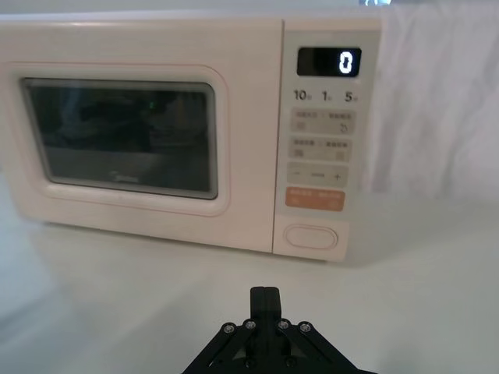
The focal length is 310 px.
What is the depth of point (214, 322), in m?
0.28
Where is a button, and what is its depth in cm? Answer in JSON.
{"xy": [311, 236], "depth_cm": 32.9}
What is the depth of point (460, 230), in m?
0.42
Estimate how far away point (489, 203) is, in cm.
49.6
